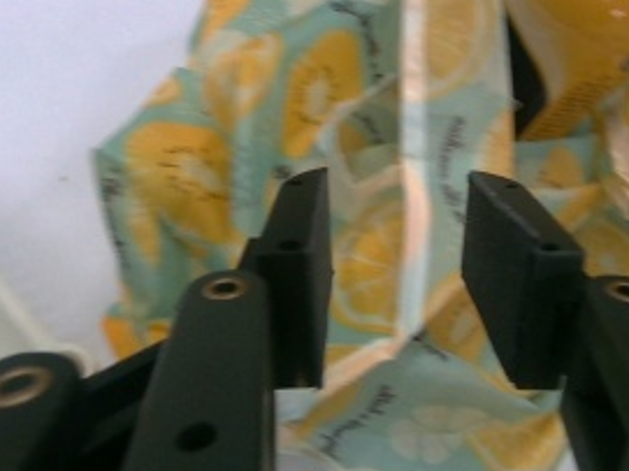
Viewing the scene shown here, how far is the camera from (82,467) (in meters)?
0.063

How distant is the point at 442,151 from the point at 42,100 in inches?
7.85

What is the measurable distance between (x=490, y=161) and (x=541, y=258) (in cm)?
8.8

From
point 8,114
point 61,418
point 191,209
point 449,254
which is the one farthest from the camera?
point 8,114

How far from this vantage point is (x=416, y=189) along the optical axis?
0.151 m

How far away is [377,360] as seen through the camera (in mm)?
149

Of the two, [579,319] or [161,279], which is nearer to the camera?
[579,319]

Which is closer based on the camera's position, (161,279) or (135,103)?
(161,279)

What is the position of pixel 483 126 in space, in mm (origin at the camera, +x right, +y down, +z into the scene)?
(55, -35, 157)

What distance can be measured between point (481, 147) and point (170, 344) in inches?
4.79

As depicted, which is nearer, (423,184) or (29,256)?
(423,184)

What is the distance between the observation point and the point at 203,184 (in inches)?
6.63

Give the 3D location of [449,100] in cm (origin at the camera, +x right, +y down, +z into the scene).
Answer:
(4.3, -4.3, 15.8)

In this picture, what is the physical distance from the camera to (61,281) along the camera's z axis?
20.9 centimetres

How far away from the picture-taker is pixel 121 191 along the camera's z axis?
164mm

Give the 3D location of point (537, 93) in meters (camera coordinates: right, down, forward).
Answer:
(0.078, -0.050, 0.168)

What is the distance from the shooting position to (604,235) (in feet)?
0.638

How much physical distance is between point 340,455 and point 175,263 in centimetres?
7.8

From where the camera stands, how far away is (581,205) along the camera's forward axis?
0.628 ft

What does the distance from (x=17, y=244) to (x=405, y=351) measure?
0.535ft

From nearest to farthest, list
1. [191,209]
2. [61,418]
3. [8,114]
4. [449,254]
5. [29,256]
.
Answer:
[61,418] < [449,254] < [191,209] < [29,256] < [8,114]

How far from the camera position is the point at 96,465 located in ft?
0.212
